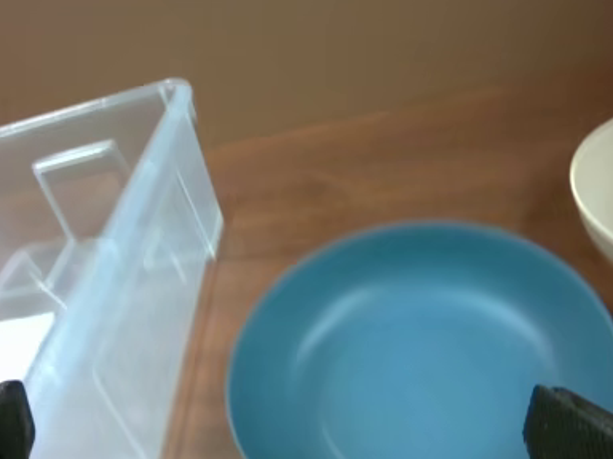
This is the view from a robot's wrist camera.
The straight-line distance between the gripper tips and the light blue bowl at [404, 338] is twenty-five centimetres.
